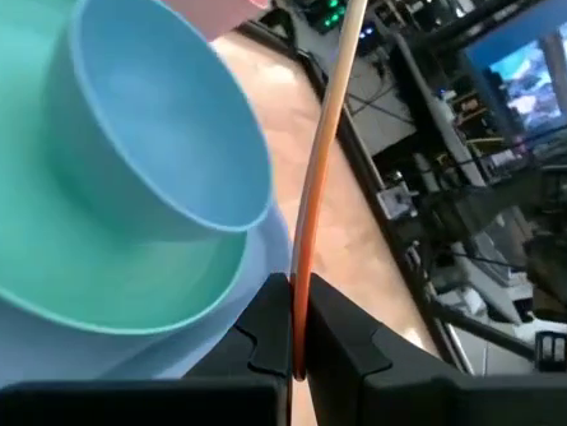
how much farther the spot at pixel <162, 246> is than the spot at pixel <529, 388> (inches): 9.2
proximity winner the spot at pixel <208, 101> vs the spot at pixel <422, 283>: spot at pixel <208, 101>
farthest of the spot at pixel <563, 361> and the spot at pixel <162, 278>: spot at pixel <563, 361>
